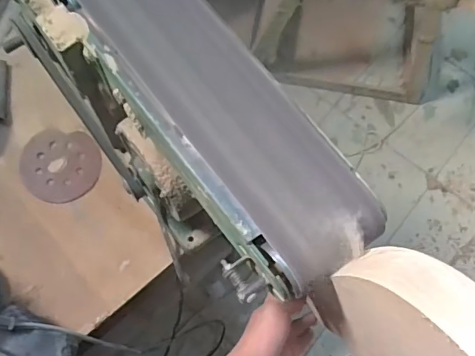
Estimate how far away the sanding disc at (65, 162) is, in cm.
71.0
